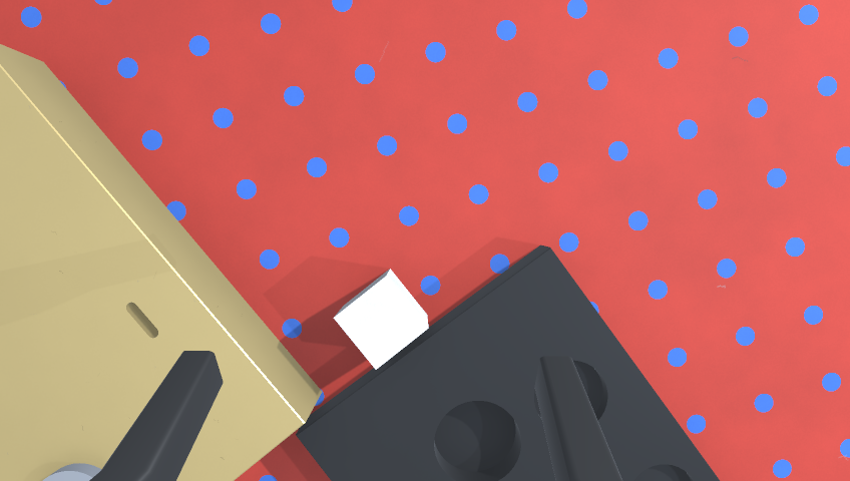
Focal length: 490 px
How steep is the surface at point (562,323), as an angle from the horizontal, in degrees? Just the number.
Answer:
0
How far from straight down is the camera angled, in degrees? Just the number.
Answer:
3
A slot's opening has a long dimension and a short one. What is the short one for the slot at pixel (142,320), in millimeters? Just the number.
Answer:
5
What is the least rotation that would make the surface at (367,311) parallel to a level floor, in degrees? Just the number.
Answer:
0
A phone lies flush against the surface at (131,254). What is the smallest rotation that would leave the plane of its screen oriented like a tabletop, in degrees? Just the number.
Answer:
0
